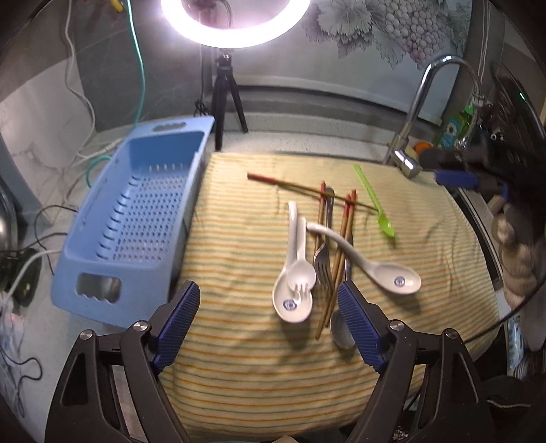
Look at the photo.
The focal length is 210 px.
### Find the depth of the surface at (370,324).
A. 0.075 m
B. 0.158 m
A.

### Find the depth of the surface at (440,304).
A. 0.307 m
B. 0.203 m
B.

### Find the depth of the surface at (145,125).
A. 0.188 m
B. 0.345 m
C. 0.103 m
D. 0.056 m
B.

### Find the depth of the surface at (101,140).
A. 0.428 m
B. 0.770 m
A.

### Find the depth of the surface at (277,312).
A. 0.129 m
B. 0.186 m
B.

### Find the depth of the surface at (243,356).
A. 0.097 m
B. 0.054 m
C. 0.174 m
C.

